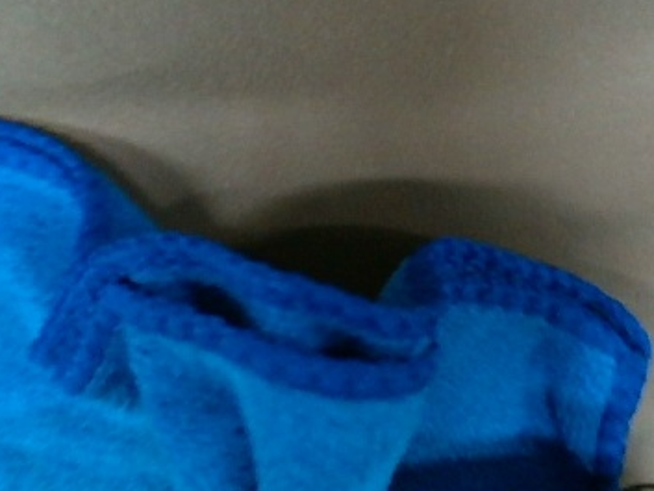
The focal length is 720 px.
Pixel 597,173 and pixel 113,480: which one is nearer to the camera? Pixel 597,173.
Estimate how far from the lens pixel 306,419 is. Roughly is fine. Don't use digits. Nine centimetres.
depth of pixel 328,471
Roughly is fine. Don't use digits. Ten centimetres.
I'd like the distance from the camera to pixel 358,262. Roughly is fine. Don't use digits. Thirteen centimetres.
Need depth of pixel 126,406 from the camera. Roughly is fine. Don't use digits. Fourteen centimetres.
